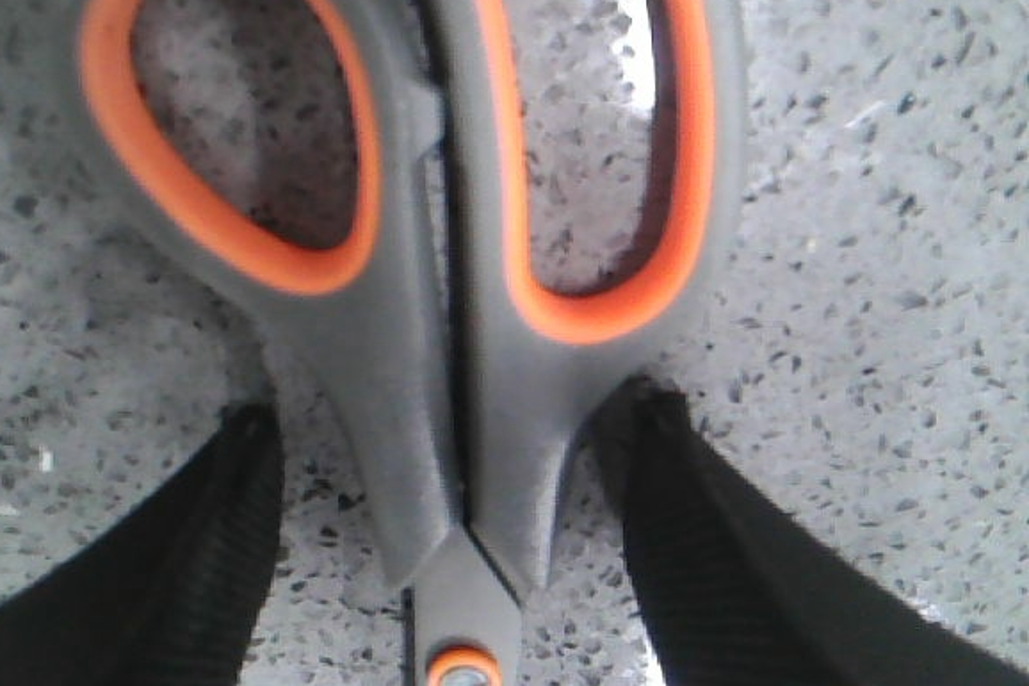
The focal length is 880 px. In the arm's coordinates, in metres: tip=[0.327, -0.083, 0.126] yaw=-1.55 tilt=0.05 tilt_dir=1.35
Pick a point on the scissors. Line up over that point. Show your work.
Scissors: at (422, 189)
Where the gripper would land: (457, 474)
Offset right in the picture ≈ -0.006 m
Offset up in the picture ≈ 0.038 m
Picture right, in the arm's axes = (cos(yaw), sin(yaw)) = (cos(-1.55), sin(-1.55)) = (0.021, -1.000)
Picture up, in the arm's axes = (-sin(yaw), cos(yaw)) = (1.000, 0.021)
Move = offset right · picture right + offset up · picture up = -0.006 · (0.021, -1.000) + 0.038 · (1.000, 0.021) = (0.038, 0.007) m
New position = tip + move = (0.327, -0.083) + (0.038, 0.007) = (0.365, -0.076) m
Distance to move = √(0.038² + 0.007²) = 0.039 m
Lined up to begin with (within 0.02 m)? 0.039 ≥ 0.02, so no
